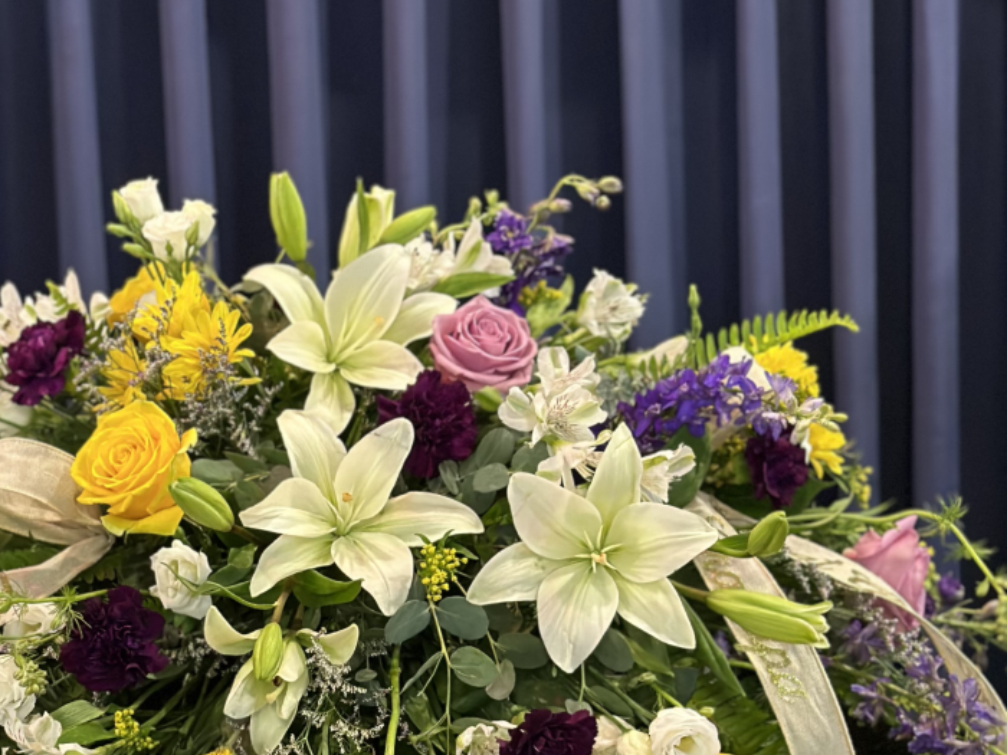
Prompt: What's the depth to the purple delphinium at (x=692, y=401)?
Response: About 1.52 meters.

